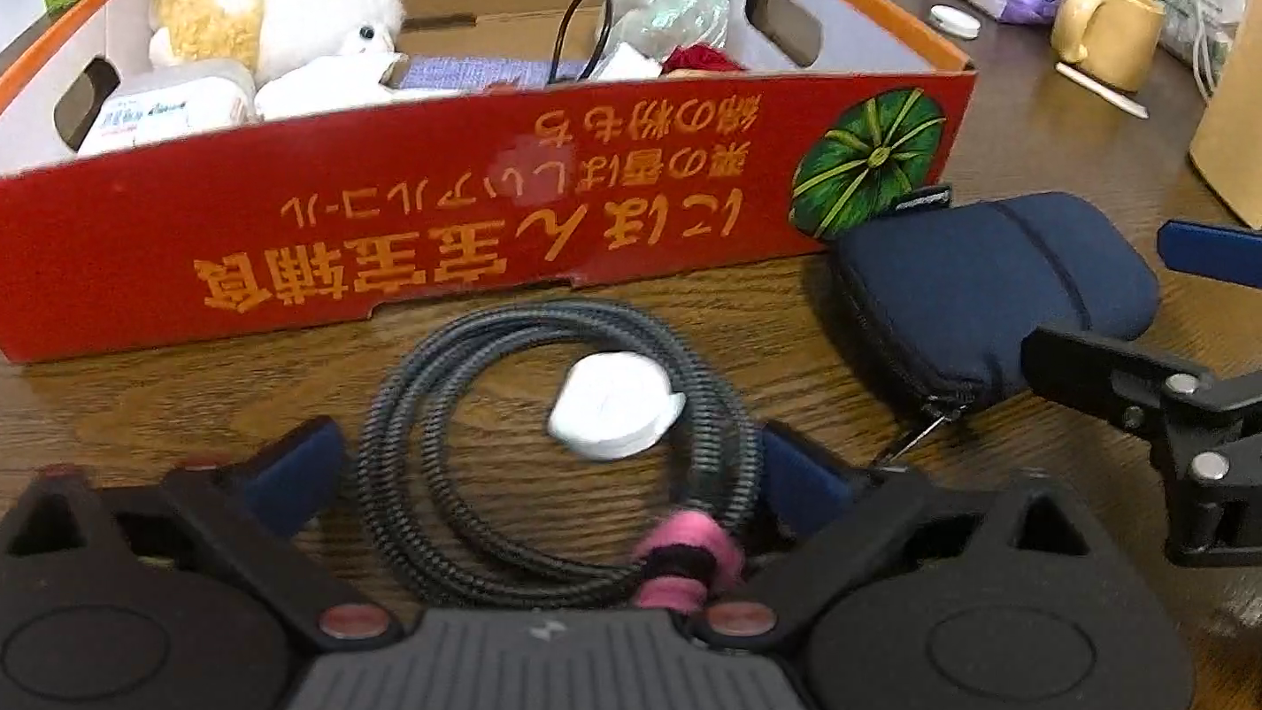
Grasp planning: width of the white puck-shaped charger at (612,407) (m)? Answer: About 0.028 meters
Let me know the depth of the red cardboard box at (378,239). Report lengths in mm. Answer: About 166 millimeters
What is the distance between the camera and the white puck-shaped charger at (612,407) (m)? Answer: About 0.154 meters
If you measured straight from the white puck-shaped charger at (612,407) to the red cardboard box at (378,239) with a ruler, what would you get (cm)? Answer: About 7.2 centimeters
